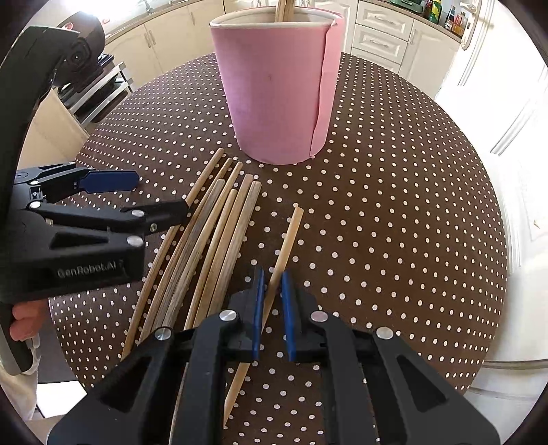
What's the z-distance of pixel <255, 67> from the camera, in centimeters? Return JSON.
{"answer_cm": 8.7}
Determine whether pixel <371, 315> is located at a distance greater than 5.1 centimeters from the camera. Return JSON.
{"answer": true}
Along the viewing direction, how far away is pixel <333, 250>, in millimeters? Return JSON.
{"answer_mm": 133}
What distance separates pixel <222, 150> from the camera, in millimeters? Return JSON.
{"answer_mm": 163}
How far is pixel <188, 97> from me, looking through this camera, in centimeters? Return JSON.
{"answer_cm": 21.0}
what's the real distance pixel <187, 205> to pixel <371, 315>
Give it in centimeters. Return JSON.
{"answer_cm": 14.2}
